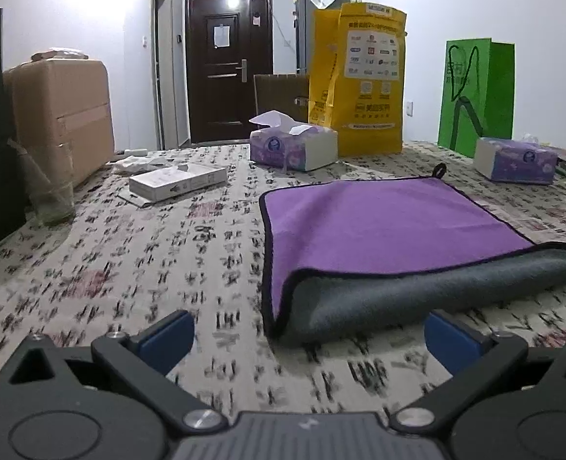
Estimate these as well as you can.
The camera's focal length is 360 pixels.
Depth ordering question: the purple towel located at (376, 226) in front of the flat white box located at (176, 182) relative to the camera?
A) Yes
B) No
A)
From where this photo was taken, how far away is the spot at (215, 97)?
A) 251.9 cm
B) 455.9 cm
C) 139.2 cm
B)
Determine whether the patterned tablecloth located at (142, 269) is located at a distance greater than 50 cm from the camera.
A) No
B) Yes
A)
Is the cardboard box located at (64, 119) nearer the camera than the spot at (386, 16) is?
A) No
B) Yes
B)
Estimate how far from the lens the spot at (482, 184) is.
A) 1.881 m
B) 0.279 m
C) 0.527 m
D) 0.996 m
C)
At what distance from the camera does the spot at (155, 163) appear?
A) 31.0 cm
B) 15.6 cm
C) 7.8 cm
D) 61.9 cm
D)
